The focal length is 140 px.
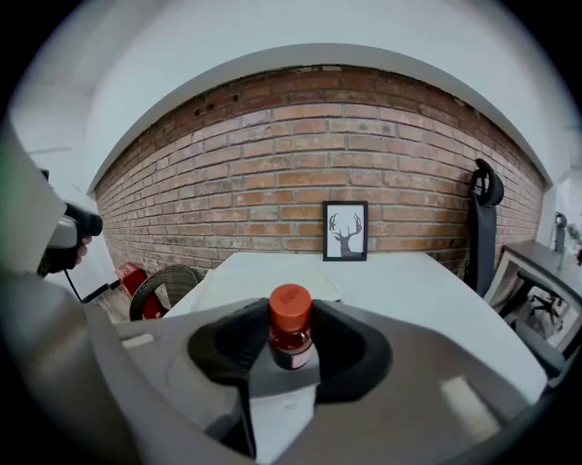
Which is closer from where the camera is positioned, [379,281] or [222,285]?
[379,281]

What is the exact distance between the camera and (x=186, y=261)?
25.46 inches

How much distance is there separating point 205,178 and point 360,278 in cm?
67.1

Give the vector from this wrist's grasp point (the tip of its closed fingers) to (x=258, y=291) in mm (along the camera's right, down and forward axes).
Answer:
(-81, 106, 239)

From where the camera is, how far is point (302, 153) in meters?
0.419

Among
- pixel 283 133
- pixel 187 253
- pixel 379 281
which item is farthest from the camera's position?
pixel 187 253

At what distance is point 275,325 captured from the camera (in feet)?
0.298

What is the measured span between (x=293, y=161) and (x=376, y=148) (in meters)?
0.285

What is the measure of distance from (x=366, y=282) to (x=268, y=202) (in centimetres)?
40.9

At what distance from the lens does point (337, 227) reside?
443 mm

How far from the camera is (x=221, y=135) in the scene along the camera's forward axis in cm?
43.2

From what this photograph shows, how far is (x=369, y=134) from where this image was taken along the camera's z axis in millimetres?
363

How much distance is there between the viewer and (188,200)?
0.534m

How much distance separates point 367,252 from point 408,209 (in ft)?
0.746

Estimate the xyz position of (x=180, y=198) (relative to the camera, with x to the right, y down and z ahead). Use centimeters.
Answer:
(-52.9, -15.9, 53.9)

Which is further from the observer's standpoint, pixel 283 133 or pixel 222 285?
pixel 283 133

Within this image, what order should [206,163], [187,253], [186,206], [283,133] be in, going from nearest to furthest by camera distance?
1. [283,133]
2. [206,163]
3. [186,206]
4. [187,253]

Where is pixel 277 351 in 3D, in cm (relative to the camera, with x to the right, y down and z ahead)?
(-1.1, 9.8, 9.1)

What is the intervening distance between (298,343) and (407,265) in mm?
487

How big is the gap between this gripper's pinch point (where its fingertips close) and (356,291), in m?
0.287

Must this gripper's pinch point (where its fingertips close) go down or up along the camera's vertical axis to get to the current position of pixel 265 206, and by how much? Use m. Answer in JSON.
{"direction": "up", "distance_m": 0.146}

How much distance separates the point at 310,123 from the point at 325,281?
0.501 metres

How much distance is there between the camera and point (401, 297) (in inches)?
10.43

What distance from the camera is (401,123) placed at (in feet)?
1.070

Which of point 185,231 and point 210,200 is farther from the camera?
point 185,231

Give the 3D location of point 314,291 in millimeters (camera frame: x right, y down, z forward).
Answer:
(58, 155, 332)

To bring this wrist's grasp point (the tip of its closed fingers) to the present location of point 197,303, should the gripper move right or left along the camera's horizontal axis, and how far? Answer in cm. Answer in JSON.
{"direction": "left", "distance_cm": 23.3}
